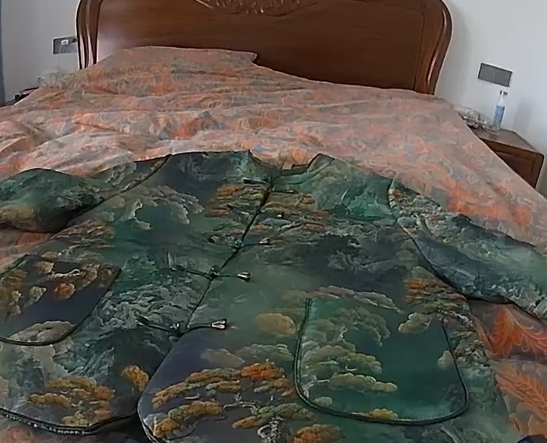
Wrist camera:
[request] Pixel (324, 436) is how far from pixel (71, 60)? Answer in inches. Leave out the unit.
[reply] 98.4
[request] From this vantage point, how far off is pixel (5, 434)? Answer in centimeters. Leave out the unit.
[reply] 27.1
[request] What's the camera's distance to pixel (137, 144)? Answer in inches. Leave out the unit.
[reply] 35.9
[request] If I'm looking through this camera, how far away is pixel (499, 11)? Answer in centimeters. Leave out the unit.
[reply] 194.7
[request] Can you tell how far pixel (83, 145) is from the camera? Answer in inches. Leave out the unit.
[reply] 34.0
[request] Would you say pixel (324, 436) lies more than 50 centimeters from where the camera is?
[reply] No
